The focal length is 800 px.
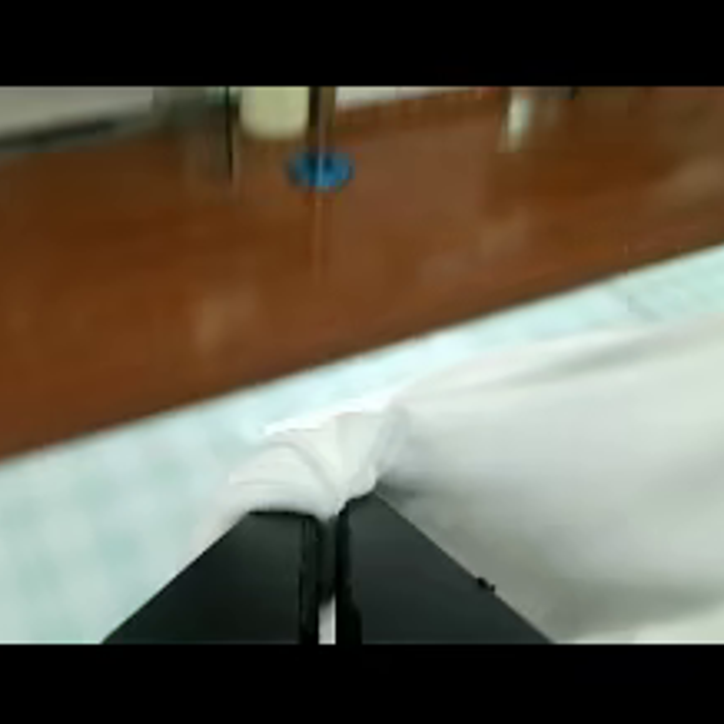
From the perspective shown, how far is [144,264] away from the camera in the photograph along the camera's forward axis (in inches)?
42.55

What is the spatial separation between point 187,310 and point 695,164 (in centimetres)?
93.2

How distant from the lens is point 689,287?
3.799 feet

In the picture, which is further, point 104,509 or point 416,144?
point 416,144

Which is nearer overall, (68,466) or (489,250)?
(68,466)

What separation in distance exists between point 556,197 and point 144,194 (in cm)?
64.7

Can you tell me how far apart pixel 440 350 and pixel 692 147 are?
75.4 centimetres

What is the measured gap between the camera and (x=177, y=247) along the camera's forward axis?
1.115 metres

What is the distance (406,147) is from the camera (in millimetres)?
1372

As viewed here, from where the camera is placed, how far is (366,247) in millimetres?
1153

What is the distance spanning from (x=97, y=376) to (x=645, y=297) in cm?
74.4

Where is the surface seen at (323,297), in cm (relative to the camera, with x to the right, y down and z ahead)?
(-5.1, -8.6, 106.3)

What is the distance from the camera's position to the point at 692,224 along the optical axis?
1267mm

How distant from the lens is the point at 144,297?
1.031 meters

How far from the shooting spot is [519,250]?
117.8 cm

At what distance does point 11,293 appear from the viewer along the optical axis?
1010mm

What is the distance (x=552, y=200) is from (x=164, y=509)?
809 mm

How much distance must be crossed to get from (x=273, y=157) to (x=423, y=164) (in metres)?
0.247

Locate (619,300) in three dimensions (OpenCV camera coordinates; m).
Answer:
(0.357, -0.085, 1.121)

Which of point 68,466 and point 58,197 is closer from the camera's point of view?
point 68,466

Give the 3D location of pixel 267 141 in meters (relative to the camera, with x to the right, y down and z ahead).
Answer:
(-0.160, -0.373, 1.350)
